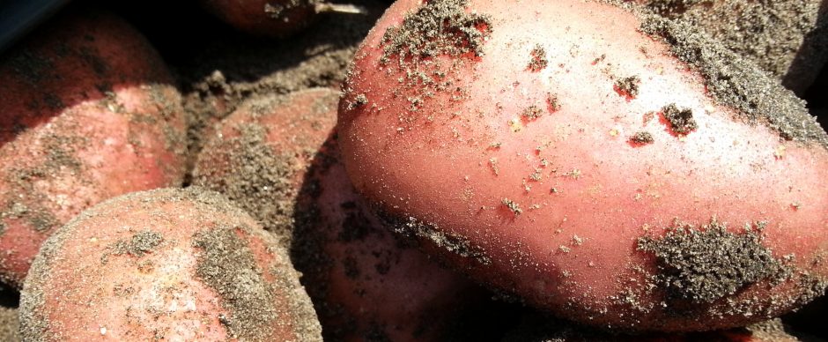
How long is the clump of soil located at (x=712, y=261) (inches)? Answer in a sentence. My estimate is 1.3 inches.
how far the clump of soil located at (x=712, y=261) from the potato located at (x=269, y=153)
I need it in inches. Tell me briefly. Best guess: 4.7 inches.
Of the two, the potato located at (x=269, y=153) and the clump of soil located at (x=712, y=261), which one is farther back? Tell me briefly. the potato
